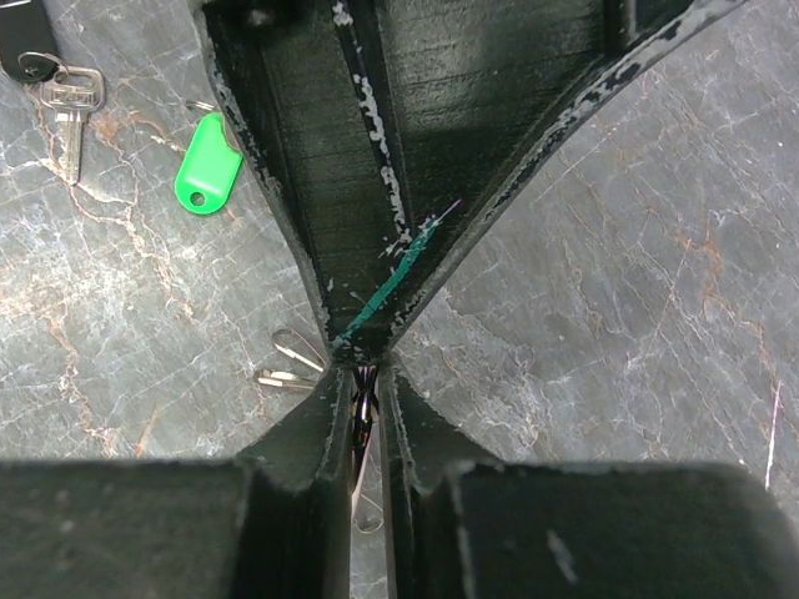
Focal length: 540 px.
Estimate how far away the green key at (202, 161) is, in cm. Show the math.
Physical size ≈ 2.3 cm
Edge pixels: (185, 154), (236, 175)
Apparent size = √((236 - 185)² + (175 - 154)²) = 55 px
Depth = focal length · physical size / apparent size = 540 · 2.3 / 55 = 22.6 cm
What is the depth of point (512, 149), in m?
0.092
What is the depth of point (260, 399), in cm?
22.5
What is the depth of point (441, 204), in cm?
10.1
